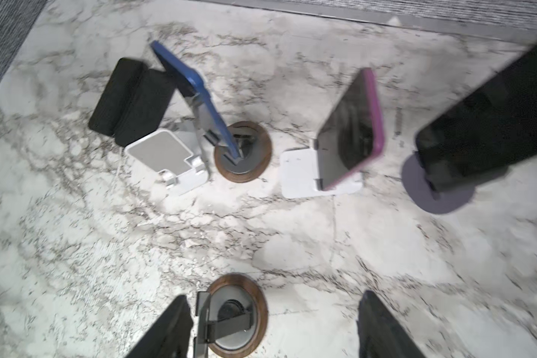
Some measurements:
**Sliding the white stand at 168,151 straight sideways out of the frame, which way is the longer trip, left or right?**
Right

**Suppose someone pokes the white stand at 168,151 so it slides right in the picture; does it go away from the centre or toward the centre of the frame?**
Toward the centre

